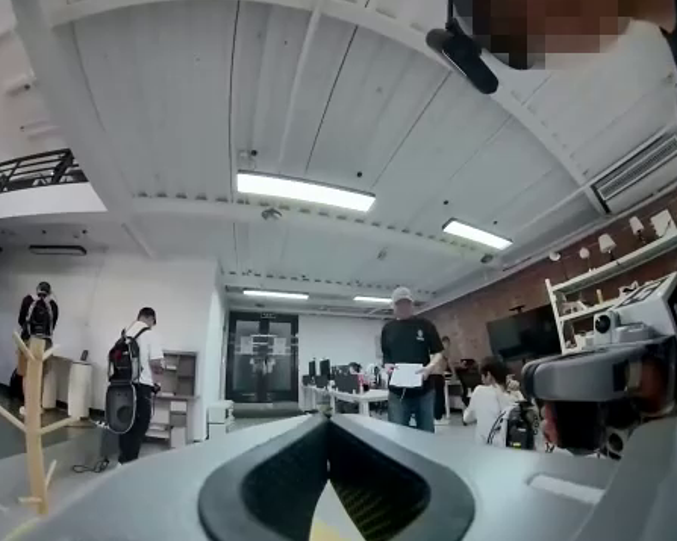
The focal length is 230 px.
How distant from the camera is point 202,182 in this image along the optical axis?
2.340 m

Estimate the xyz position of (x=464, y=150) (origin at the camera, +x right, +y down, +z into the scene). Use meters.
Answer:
(1.316, -1.294, 2.178)

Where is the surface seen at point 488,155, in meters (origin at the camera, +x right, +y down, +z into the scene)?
(1.631, -1.306, 2.197)

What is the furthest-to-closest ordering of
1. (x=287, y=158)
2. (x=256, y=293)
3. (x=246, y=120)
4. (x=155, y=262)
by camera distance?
(x=256, y=293) > (x=155, y=262) > (x=287, y=158) > (x=246, y=120)

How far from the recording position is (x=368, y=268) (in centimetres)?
468.9

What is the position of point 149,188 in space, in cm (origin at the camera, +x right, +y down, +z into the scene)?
(-222.8, -105.9, 222.6)

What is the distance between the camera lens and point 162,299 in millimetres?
3085

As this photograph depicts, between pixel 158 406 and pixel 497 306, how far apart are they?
645.0 centimetres

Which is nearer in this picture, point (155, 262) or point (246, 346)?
point (155, 262)

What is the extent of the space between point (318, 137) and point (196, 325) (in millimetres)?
3094

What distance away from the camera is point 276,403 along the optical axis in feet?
15.878

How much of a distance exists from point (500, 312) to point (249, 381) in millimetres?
5960

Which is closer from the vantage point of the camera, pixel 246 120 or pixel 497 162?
pixel 246 120

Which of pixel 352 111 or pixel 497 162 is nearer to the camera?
pixel 352 111

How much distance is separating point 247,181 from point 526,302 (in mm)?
5034

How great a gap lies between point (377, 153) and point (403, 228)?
4.699ft

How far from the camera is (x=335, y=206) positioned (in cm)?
295.4

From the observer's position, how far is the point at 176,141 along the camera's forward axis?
1.818m

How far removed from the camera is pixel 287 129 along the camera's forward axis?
1.670 m

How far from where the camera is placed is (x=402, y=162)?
2.360 m

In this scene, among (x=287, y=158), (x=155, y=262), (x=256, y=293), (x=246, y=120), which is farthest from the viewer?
(x=256, y=293)

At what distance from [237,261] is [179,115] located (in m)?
2.727

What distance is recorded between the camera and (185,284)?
3.326m
